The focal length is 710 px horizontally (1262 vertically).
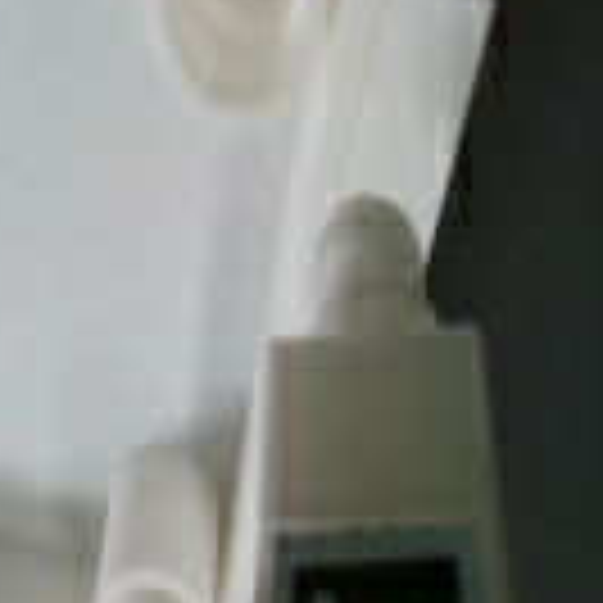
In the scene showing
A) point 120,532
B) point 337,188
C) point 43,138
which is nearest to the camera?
point 337,188

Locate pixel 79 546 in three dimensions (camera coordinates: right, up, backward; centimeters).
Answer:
(-6.7, -4.2, -21.9)

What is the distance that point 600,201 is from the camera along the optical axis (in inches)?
7.26

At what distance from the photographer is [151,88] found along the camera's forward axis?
0.545ft

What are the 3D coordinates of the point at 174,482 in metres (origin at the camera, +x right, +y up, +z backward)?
(-0.035, -0.029, -0.201)

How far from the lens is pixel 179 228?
0.589 ft

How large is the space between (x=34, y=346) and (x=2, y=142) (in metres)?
0.04

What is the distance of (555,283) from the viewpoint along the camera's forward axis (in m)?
0.19

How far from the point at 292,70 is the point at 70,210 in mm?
69

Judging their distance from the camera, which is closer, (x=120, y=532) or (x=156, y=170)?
(x=156, y=170)

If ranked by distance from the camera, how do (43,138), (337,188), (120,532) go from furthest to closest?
(120,532)
(43,138)
(337,188)

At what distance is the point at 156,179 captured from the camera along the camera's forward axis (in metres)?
0.17

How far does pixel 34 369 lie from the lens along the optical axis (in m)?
0.20

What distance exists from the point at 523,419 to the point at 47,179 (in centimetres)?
13.8

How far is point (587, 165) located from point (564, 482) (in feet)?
0.23

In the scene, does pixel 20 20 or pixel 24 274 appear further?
pixel 24 274

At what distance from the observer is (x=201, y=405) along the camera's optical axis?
7.88 inches

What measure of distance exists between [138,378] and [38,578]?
0.166 feet

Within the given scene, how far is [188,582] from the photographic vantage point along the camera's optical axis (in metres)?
0.19

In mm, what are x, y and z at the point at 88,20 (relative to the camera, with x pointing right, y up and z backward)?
(-46, 34, -161)

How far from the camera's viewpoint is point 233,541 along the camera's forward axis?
197mm

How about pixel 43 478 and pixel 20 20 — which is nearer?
pixel 20 20

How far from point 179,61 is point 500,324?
105 millimetres
